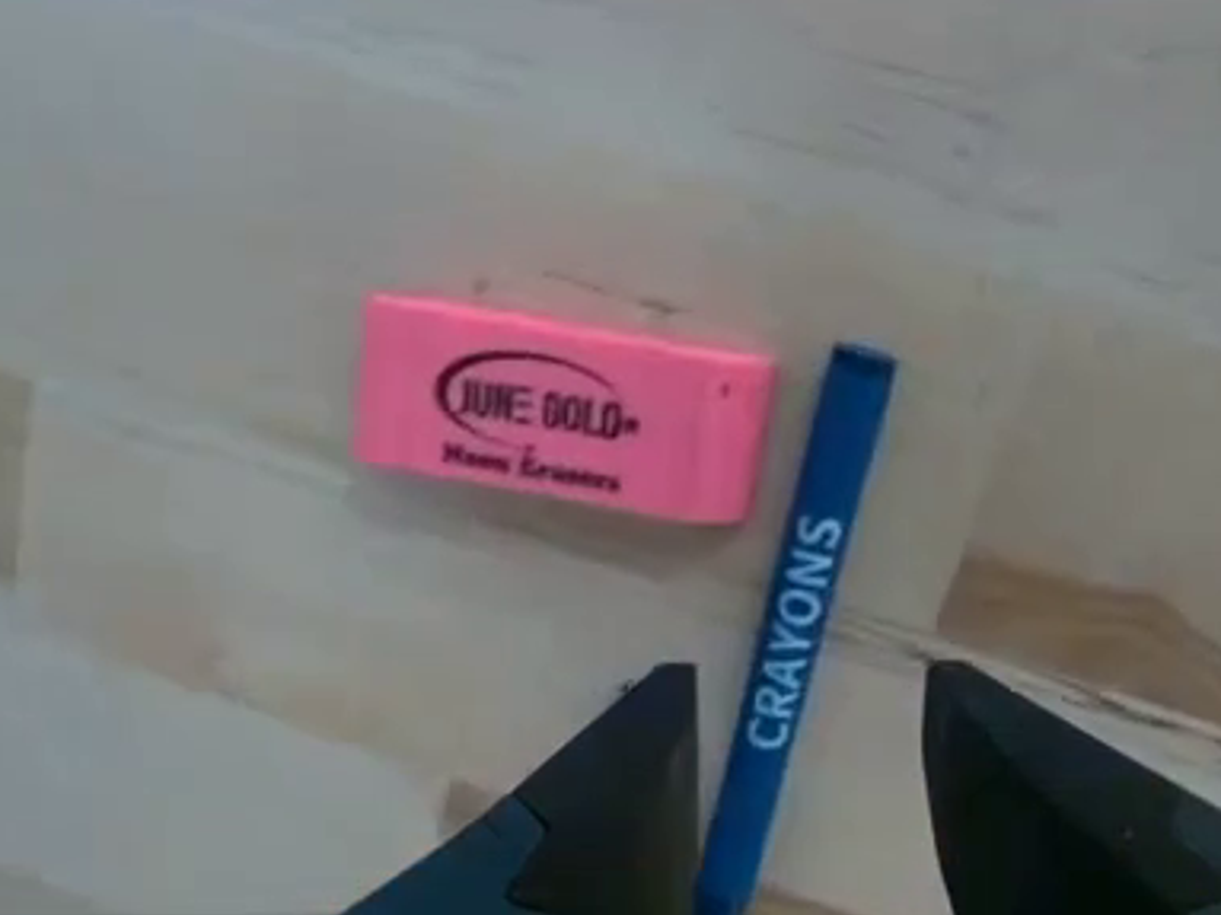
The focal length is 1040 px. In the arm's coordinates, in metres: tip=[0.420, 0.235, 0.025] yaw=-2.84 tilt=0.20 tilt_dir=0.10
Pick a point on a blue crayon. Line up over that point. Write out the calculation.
Blue crayon: at (792, 604)
Where the gripper would land: (840, 627)
Offset right in the picture ≈ -0.005 m
Offset up in the picture ≈ 0.003 m
Picture right, in the arm's axes = (cos(yaw), sin(yaw)) = (cos(-2.84), sin(-2.84)) = (-0.955, -0.297)
Picture up, in the arm's axes = (-sin(yaw), cos(yaw)) = (0.297, -0.955)
Move = offset right × picture right + offset up × picture up = -0.005 × (-0.955, -0.297) + 0.003 × (0.297, -0.955) = (0.006, -0.001) m
Target = tip + move = (0.420, 0.235) + (0.006, -0.001) = (0.426, 0.234) m
Distance to move = √(0.006² + (-0.001)²) = 0.006 m
Already lined up (within 0.02 m)? 0.006 < 0.02, so yes
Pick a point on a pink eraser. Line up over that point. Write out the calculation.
Pink eraser: at (569, 406)
Where the gripper would land: (840, 627)
Offset right in the picture ≈ -0.034 m
Offset up in the picture ≈ 0.026 m
Picture right, in the arm's axes = (cos(yaw), sin(yaw)) = (cos(-2.84), sin(-2.84)) = (-0.955, -0.297)
Picture up, in the arm's axes = (-sin(yaw), cos(yaw)) = (0.297, -0.955)
Move = offset right × picture right + offset up × picture up = -0.034 × (-0.955, -0.297) + 0.026 × (0.297, -0.955) = (0.040, -0.015) m
Target = tip + move = (0.420, 0.235) + (0.040, -0.015) = (0.460, 0.220) m
Distance to move = √(0.040² + (-0.015)²) = 0.043 m
Already lined up (within 0.02 m)? 0.043 ≥ 0.02, so no
